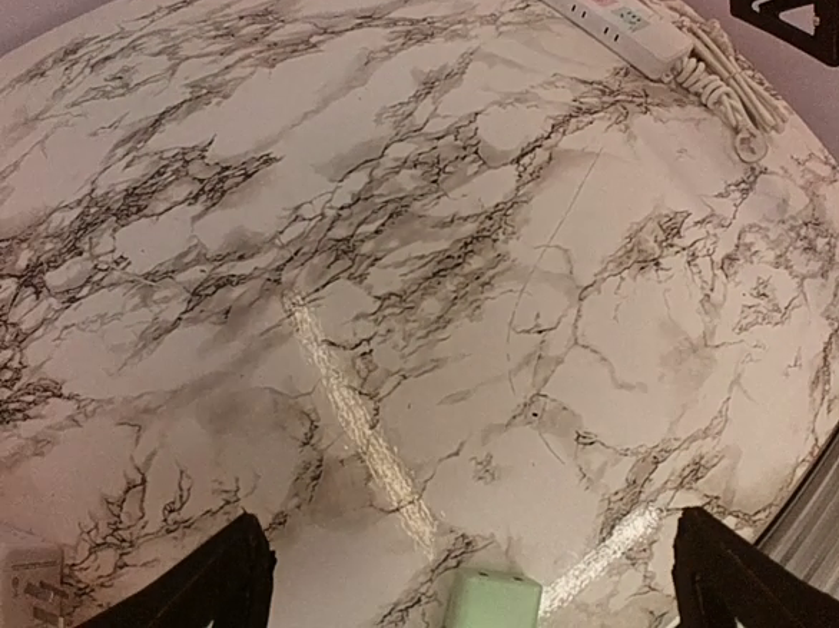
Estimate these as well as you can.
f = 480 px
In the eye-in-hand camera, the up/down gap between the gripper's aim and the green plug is 12.1 centimetres down.
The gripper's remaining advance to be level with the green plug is 5.5 centimetres.
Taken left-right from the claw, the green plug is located 0.9 centimetres to the right.
